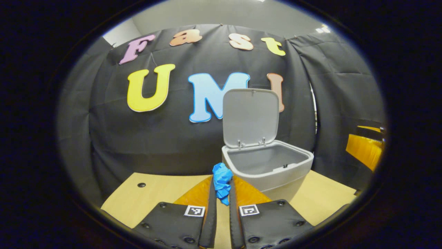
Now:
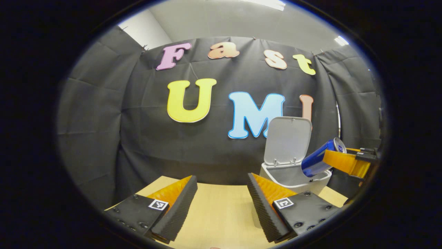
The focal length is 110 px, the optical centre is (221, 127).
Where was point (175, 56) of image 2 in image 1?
[138, 48]
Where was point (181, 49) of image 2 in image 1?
[145, 41]
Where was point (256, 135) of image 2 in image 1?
[220, 116]
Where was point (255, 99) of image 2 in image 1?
[216, 79]
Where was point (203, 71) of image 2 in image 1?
[163, 58]
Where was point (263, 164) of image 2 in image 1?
[224, 148]
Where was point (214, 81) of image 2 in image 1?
[173, 66]
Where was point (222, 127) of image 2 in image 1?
[183, 112]
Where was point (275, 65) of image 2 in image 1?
[239, 46]
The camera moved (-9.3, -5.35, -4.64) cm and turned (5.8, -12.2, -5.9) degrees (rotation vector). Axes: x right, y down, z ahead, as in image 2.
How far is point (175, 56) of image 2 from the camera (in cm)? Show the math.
Match in image 1: (138, 48)
Lens distortion: too large to triangulate
Estimated depth ~ 76.8 cm
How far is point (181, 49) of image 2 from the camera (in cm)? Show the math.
Match in image 1: (145, 41)
Lens distortion: too large to triangulate
Estimated depth ~ 77.4 cm
